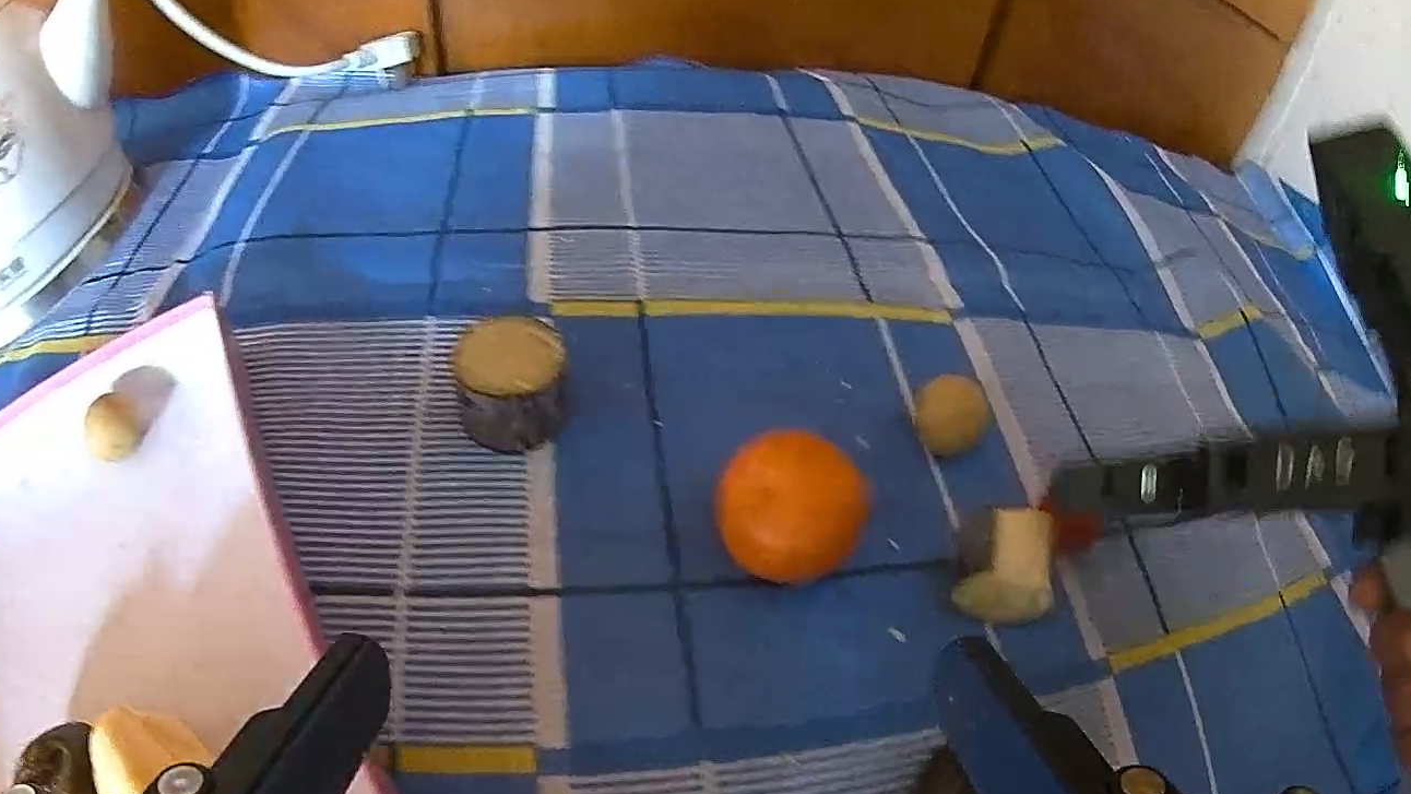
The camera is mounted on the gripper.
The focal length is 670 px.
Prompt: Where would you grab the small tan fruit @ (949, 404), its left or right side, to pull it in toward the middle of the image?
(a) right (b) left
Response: b

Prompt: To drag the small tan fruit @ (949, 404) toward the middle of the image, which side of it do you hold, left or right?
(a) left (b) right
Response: a

